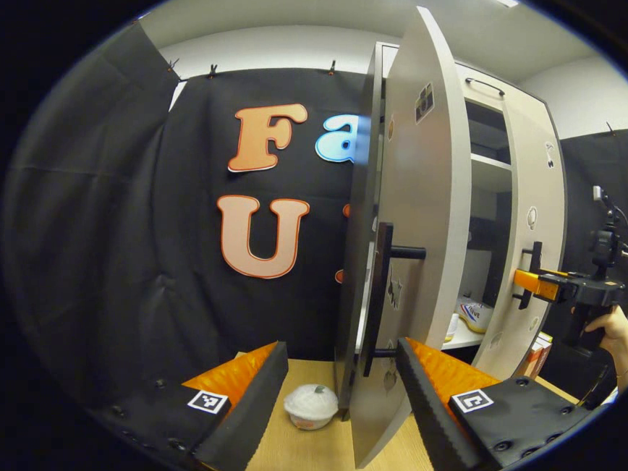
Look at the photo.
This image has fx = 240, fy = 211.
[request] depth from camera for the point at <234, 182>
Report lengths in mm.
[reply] Around 769 mm.
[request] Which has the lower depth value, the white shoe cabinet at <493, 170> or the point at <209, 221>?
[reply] The white shoe cabinet at <493, 170> is nearer the lens.
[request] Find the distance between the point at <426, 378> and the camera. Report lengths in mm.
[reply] That's 85 mm.
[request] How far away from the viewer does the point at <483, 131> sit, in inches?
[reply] The camera is 18.9 in from the point at <483, 131>.
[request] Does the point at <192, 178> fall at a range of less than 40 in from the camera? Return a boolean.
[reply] True
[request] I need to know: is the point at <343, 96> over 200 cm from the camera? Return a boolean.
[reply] False
